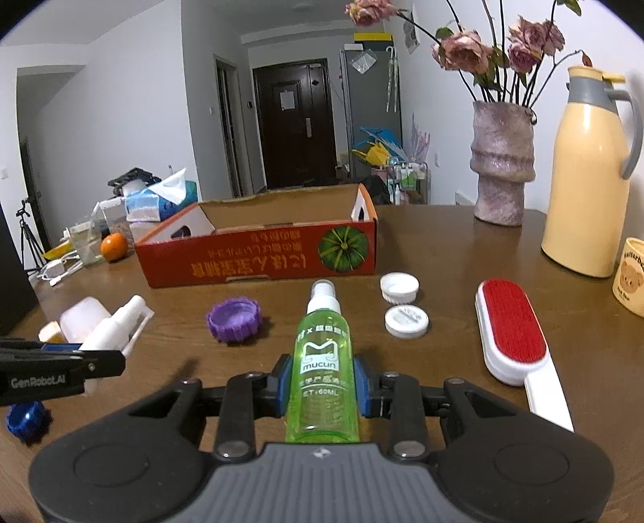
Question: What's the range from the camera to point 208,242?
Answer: 348 millimetres.

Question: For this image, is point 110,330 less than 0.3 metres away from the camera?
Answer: Yep.

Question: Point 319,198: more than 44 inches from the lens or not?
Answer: Nope.

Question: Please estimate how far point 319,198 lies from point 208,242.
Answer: 257 millimetres.

